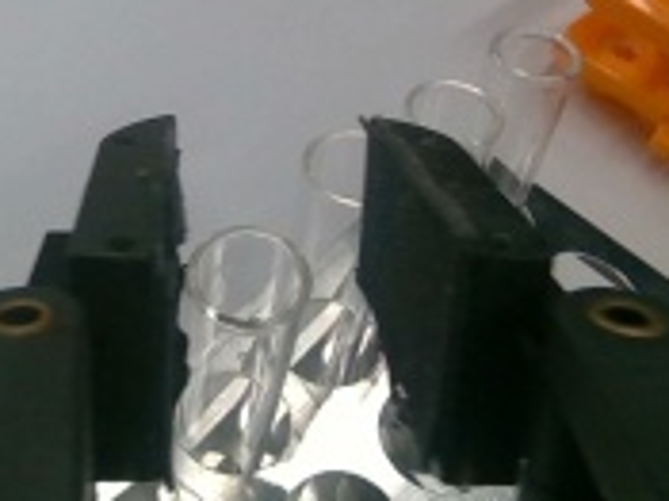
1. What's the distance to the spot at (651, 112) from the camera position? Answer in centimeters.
30.4 cm
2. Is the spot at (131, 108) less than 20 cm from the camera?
No
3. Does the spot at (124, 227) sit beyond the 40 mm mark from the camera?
Yes
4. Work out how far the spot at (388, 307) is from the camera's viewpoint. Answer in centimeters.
10.0 cm
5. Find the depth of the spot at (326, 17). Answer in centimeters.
32.6 cm
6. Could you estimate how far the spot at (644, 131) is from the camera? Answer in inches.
12.6 in
